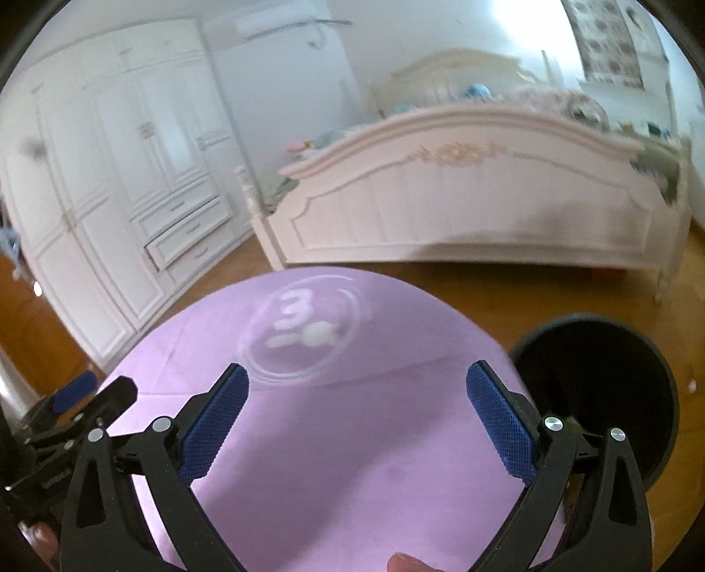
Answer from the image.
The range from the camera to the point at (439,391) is 180 mm.
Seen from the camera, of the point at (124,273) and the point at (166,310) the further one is the point at (166,310).
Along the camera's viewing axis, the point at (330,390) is 211 mm out.
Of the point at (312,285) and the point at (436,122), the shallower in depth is the point at (312,285).
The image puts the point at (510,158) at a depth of 673 mm.
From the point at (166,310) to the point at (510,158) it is 2410 mm.
